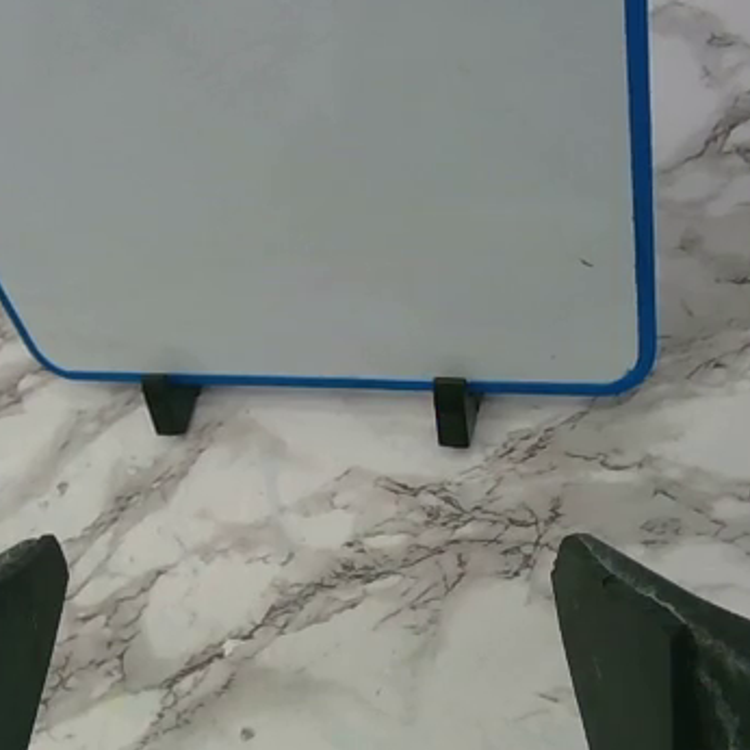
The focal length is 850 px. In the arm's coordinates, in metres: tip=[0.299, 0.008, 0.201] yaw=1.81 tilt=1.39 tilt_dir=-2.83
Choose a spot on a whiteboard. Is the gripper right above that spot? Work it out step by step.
Whiteboard: at (311, 152)
Going straight down, the gripper lands at: (517, 740)
Gap right in the picture ≈ -0.026 m
Gap up in the picture ≈ 0.178 m
Picture right, in the arm's axes = (cos(yaw), sin(yaw)) = (cos(1.81), sin(1.81)) = (-0.237, 0.972)
Picture up, in the arm's axes = (-sin(yaw), cos(yaw)) = (-0.972, -0.237)
Move = gap right · picture right + gap up · picture up = -0.026 · (-0.237, 0.972) + 0.178 · (-0.972, -0.237) = (-0.167, -0.067) m
Target = tip + move = (0.299, 0.008) + (-0.167, -0.067) = (0.132, -0.059) m
Length of the move = √((-0.167)² + (-0.067)²) = 0.180 m
Lined up (within 0.02 m)? 0.180 ≥ 0.02, so no
